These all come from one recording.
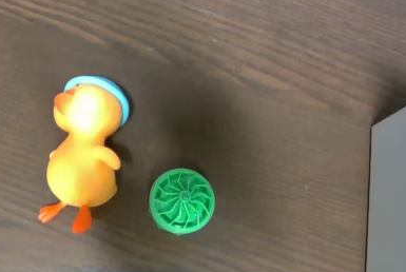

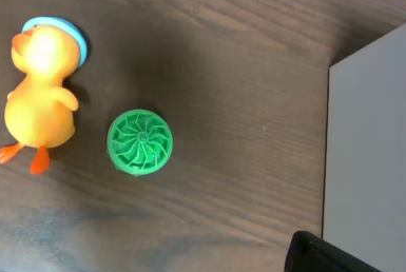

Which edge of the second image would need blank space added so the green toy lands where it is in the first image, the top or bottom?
top

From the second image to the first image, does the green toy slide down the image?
yes

